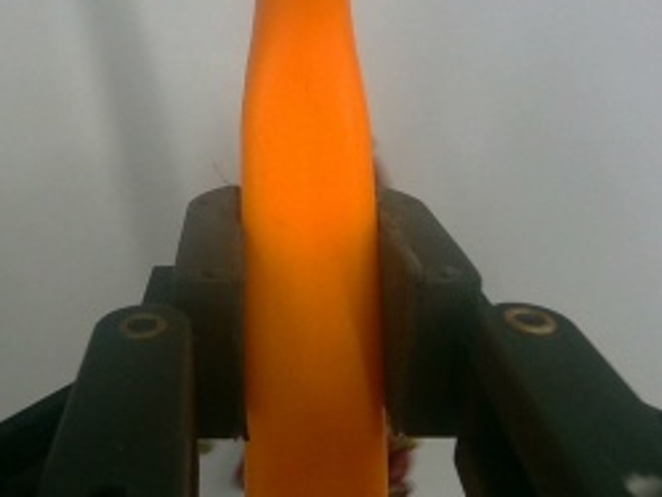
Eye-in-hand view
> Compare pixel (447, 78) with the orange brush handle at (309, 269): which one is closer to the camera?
orange brush handle at (309, 269)
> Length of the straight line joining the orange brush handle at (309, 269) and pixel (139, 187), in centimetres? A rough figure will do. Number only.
12
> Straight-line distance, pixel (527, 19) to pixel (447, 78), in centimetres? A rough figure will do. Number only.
4
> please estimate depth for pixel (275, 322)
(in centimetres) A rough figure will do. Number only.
9
